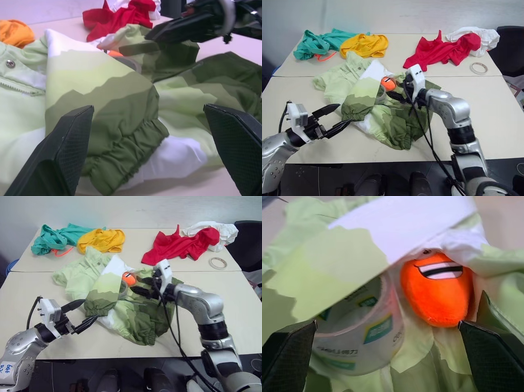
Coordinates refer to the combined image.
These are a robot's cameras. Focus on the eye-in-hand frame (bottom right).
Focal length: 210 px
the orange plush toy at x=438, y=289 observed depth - 6 inches
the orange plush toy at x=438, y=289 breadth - 2 inches
